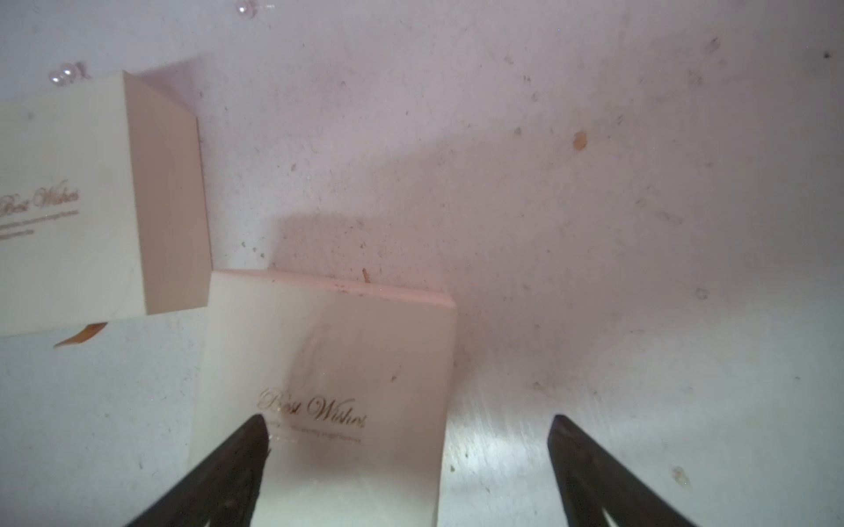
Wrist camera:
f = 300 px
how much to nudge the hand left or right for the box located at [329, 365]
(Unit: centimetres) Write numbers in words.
Left by three centimetres
